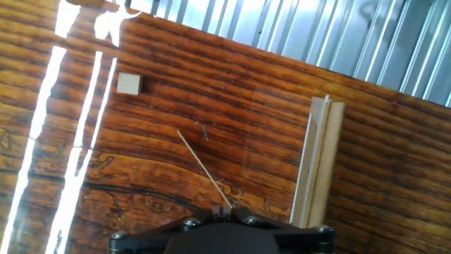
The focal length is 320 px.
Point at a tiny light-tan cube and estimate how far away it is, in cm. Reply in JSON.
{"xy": [129, 82], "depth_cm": 46.5}
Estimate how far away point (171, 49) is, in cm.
48.8
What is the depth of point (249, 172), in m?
0.519
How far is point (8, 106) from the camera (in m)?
0.497
